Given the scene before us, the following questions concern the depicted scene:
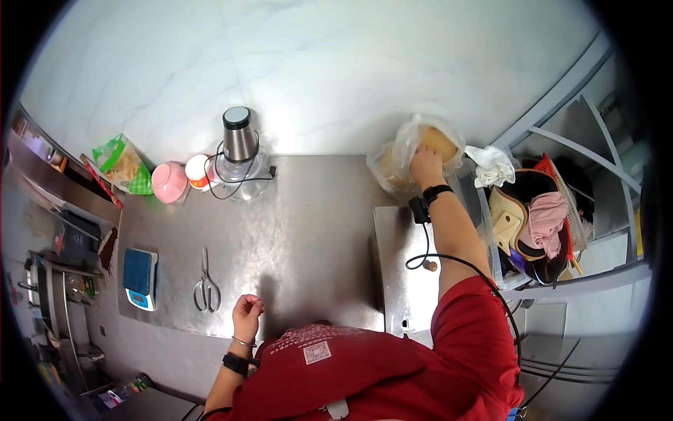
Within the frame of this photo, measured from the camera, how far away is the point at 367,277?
0.645 meters

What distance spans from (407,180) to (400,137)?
0.410 feet

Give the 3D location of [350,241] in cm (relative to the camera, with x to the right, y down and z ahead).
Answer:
(6.5, 8.1, 65.6)

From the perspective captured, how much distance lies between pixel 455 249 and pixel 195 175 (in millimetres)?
732

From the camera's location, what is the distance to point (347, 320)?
584 mm

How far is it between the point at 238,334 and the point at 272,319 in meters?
0.206

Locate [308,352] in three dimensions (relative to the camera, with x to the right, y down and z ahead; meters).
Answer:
(-0.029, 0.195, 0.259)

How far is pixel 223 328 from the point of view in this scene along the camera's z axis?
1.768ft

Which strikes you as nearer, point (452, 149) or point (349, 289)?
point (452, 149)

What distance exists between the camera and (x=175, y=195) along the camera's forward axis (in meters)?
0.624

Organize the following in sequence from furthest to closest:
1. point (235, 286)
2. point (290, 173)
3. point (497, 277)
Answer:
point (290, 173)
point (235, 286)
point (497, 277)

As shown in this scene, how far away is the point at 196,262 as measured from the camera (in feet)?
1.897

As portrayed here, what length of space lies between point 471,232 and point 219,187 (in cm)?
69.5

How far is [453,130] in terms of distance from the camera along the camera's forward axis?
46.9 centimetres

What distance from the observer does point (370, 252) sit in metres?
0.659

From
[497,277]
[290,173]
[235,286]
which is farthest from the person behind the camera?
[290,173]

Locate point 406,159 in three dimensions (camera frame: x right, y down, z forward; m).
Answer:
(0.200, -0.142, 0.516)

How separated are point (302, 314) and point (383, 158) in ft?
1.700

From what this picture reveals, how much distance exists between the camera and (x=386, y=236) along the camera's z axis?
520 millimetres

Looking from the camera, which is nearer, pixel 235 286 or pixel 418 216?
pixel 418 216

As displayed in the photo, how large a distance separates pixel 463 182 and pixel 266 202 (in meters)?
0.637

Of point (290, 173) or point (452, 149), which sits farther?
point (290, 173)

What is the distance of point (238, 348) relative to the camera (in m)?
0.365
